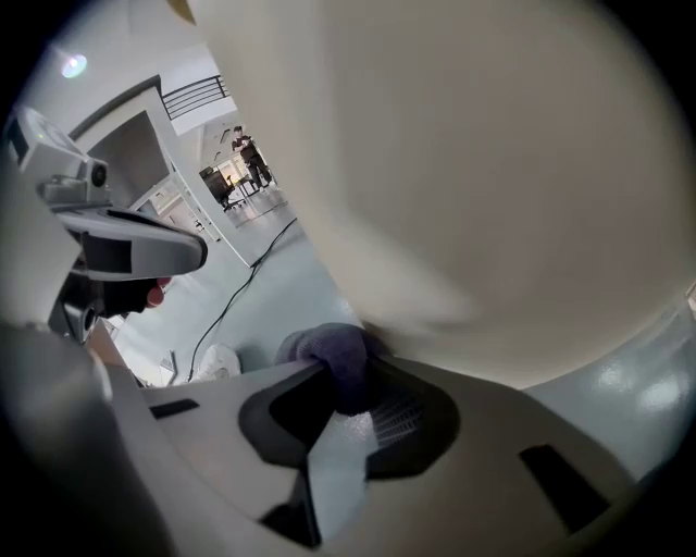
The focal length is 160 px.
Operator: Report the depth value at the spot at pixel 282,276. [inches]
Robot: 19.6 inches
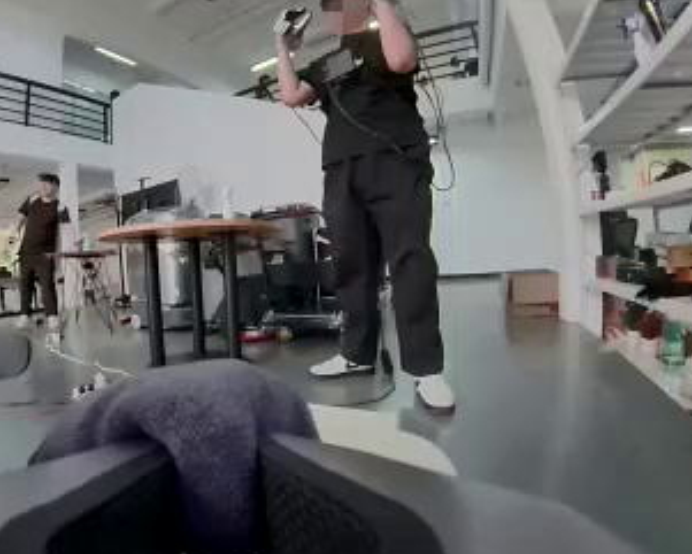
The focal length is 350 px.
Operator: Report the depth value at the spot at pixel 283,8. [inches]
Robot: 234.1 inches
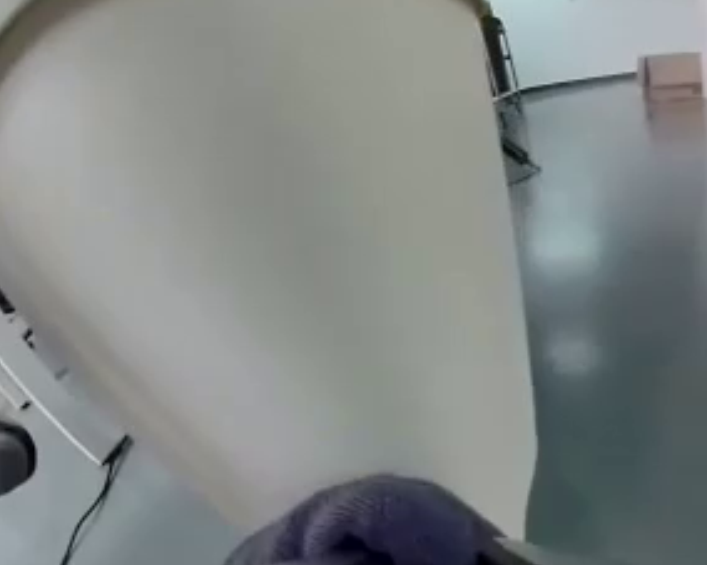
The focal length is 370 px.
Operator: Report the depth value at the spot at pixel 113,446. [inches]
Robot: 25.4 inches
